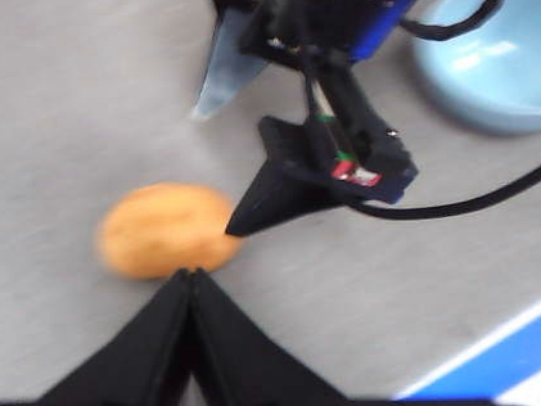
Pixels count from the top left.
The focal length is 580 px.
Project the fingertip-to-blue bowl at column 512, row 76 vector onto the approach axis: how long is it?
32 centimetres
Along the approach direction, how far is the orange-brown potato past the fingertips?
23 centimetres
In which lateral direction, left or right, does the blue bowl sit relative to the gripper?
right
